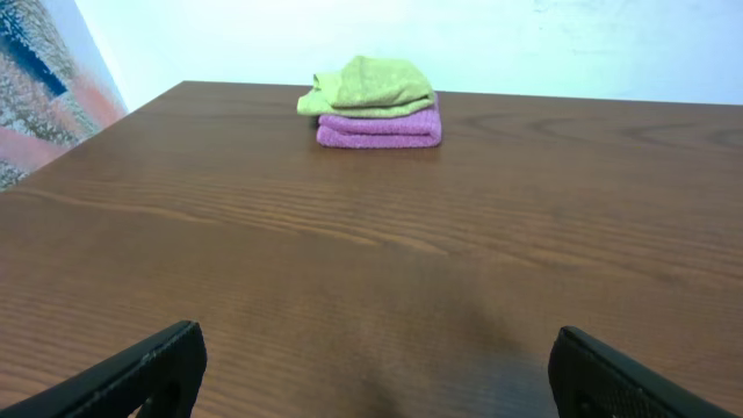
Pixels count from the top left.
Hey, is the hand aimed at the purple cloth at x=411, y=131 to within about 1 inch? no
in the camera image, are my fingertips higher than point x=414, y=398 Yes.
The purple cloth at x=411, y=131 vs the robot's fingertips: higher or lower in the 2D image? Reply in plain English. The purple cloth at x=411, y=131 is higher in the 2D image.
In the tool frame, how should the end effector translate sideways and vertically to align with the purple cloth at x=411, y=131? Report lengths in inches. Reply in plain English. Go 1.7 inches right and 1.6 inches down.
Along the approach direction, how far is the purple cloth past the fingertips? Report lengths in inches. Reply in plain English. 14.4 inches in the pointing direction.
